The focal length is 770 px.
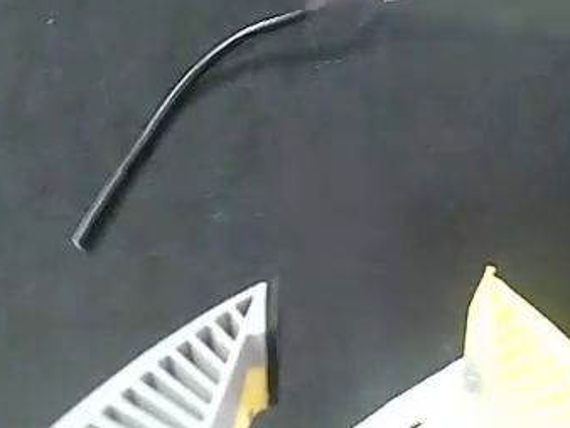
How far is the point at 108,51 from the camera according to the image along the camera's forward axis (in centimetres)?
26.4

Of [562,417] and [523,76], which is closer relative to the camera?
[562,417]

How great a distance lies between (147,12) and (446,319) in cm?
14.5

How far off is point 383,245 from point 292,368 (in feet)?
0.156

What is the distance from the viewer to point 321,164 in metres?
0.249

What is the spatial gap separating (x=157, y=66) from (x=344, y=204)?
3.14 inches

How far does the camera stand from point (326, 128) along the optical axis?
25.3cm

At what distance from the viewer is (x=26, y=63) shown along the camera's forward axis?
0.264m

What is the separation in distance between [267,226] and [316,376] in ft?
0.161

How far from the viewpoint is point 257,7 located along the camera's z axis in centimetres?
26.6

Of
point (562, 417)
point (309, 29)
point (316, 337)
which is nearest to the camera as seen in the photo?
point (562, 417)

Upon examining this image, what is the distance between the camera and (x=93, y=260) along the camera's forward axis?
24.4cm

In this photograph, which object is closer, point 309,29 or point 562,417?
point 562,417

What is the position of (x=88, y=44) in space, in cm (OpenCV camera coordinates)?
(-6.7, -5.8, 26.4)

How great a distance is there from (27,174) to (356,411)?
129 mm

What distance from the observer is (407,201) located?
245mm

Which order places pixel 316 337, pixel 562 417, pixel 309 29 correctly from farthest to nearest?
1. pixel 309 29
2. pixel 316 337
3. pixel 562 417

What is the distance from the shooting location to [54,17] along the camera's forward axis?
26.8 centimetres

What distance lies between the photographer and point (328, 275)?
0.240 m

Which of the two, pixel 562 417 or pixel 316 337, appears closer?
pixel 562 417

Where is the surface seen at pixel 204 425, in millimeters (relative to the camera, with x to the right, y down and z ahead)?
(-10, 26, 95)

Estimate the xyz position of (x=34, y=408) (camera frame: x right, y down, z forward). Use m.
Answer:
(-0.074, 0.058, 0.233)

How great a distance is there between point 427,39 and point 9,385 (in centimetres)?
17.3
